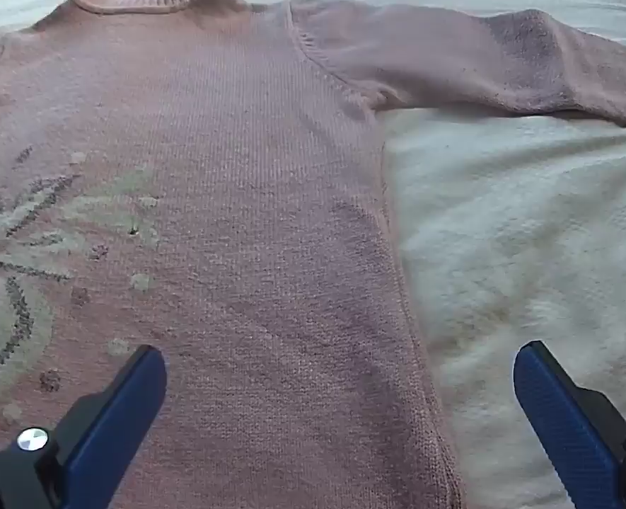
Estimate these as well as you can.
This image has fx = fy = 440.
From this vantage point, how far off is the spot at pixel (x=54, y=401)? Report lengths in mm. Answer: ~194 mm
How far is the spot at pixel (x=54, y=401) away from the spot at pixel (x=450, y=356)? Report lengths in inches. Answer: ~8.4 in
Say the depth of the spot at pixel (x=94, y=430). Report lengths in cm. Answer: ~7.5 cm
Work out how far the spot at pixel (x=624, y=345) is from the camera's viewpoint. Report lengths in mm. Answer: ~214 mm
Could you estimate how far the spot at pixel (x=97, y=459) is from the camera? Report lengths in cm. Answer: ~7.3 cm
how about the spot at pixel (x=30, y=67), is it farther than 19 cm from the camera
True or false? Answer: True
